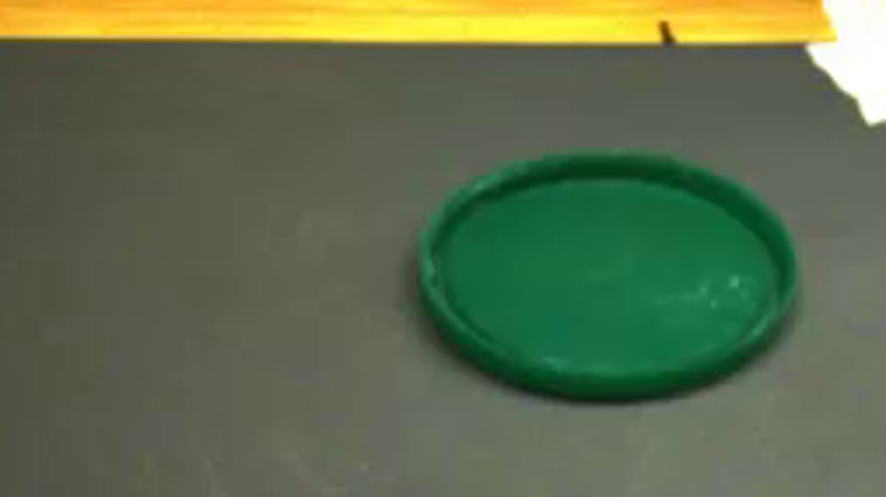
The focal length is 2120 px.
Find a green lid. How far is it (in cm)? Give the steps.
Pixel: (600, 274)
Opposite edges: (421, 276), (796, 276)
Apparent size = 796 − 421 = 375 px
Real size ≈ 7.0 cm
Depth = focal length × real size ÷ apparent size = 2120 × 7.0 ÷ 375 = 39.6 cm
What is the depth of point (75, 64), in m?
0.44
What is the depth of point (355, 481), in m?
0.35
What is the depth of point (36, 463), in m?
0.35
